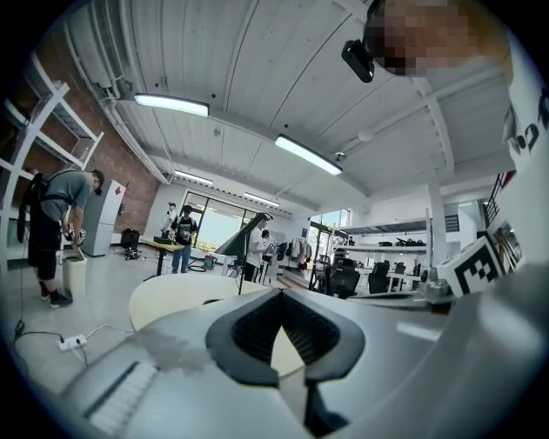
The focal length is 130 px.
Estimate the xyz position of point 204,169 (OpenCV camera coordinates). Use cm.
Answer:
(-171.2, -122.5, 290.7)

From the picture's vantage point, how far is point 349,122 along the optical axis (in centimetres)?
125.5

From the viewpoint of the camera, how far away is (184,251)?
221.2 cm

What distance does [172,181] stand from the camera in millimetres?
3839

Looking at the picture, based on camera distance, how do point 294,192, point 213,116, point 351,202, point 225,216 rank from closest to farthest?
point 213,116 → point 351,202 → point 294,192 → point 225,216

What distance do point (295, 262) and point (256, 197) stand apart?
3.014 m

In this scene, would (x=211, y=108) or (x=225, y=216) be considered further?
(x=225, y=216)

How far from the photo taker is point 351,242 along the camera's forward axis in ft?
7.949

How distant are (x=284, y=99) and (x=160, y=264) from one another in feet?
9.327

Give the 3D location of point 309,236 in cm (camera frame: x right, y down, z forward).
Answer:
(135.1, 67.7, 496.1)

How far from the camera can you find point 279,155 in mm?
2219

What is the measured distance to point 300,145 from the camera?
1499 mm

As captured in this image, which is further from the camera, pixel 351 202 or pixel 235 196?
pixel 235 196

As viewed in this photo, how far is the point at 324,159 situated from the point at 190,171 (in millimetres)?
3694

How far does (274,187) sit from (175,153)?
8.816 ft

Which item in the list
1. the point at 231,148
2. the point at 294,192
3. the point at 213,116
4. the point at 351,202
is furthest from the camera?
the point at 294,192

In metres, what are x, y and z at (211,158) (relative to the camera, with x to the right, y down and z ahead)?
(-1.428, -1.393, 2.680)

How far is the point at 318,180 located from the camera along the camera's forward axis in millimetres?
2703

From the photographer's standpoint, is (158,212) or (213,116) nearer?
(213,116)

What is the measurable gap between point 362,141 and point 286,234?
4019mm

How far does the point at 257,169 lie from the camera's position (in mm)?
2801

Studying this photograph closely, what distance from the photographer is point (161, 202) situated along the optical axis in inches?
144.09

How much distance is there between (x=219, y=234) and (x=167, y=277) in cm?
398.8
